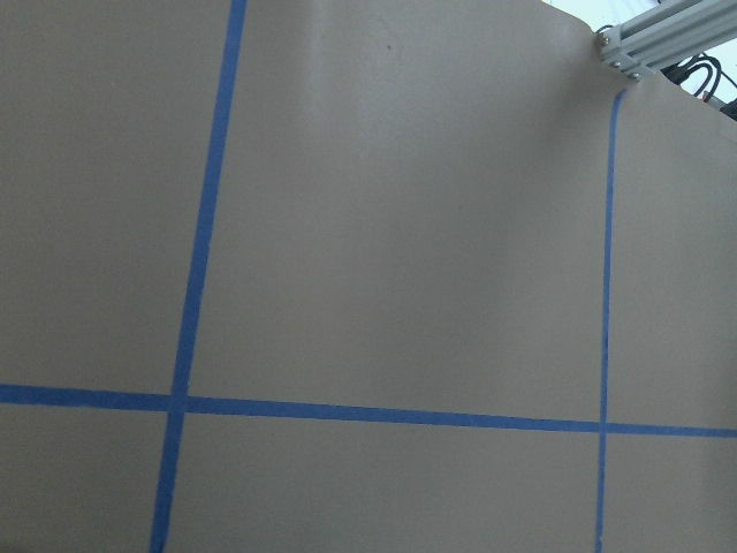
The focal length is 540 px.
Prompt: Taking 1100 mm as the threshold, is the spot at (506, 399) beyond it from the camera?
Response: no

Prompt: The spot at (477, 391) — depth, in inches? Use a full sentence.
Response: In camera coordinates, the spot at (477, 391) has a depth of 17.5 in.

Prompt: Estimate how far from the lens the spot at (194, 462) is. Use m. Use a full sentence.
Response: From the viewpoint of this photo, the spot at (194, 462) is 0.328 m away.

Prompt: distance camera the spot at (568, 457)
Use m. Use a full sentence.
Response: The depth of the spot at (568, 457) is 0.491 m.

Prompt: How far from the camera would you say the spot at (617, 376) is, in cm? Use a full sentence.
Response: From the viewpoint of this photo, the spot at (617, 376) is 53.6 cm away.

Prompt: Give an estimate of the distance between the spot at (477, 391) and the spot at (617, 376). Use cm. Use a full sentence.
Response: Measured in 3D, the distance from the spot at (477, 391) to the spot at (617, 376) is 18.4 cm.

